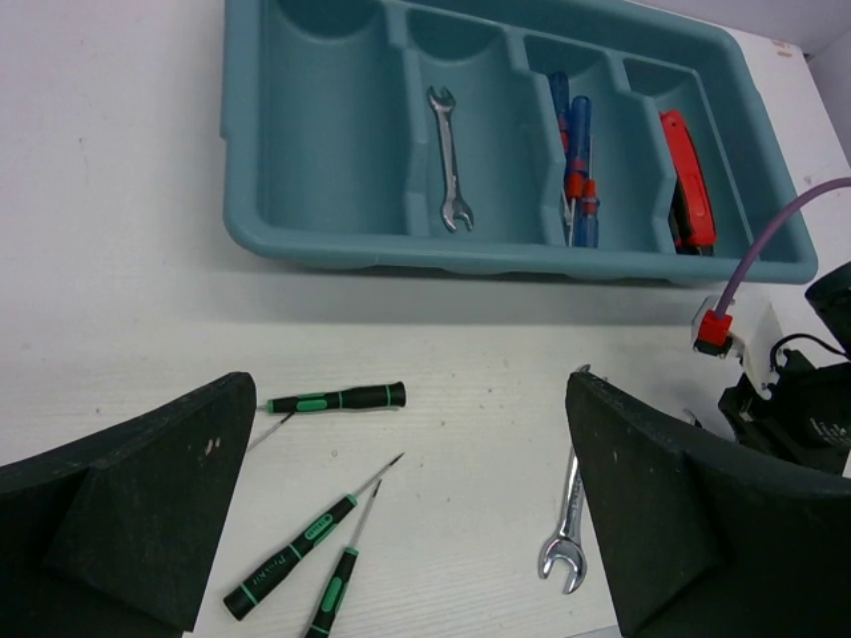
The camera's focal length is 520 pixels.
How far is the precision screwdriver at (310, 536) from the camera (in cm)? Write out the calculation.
True span ≈ 14.6 cm
Edge pixels: (230, 611), (402, 453)
Apparent span = √((402 − 230)² + (611 − 453)²) = 234 px
Depth = focal length × true span ÷ apparent span = 520 × 14.6 ÷ 234 = 32.4 cm
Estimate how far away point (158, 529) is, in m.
0.098
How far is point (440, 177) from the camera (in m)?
0.469
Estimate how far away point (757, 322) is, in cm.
37.5
